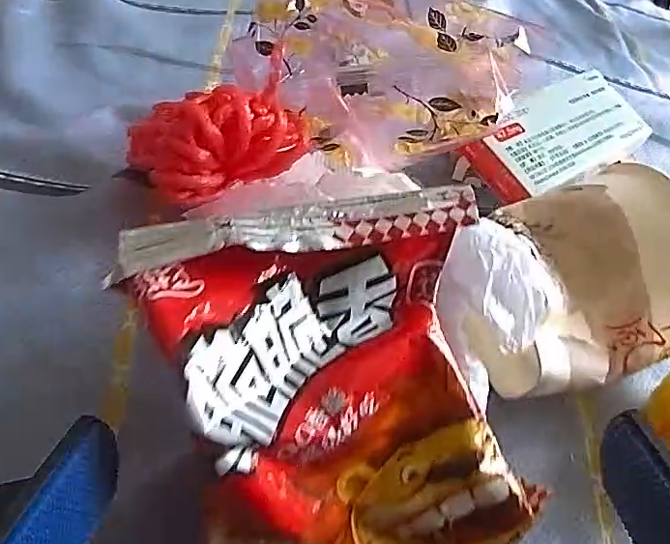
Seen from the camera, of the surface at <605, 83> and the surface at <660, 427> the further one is the surface at <605, 83>.
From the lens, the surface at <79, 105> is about 10 in away.
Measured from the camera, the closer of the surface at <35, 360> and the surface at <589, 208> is the surface at <35, 360>.
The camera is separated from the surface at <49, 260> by 7 in.
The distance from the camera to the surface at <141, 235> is 4 in.
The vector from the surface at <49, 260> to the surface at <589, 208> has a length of 7 in.
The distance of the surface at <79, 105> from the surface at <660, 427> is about 11 in.
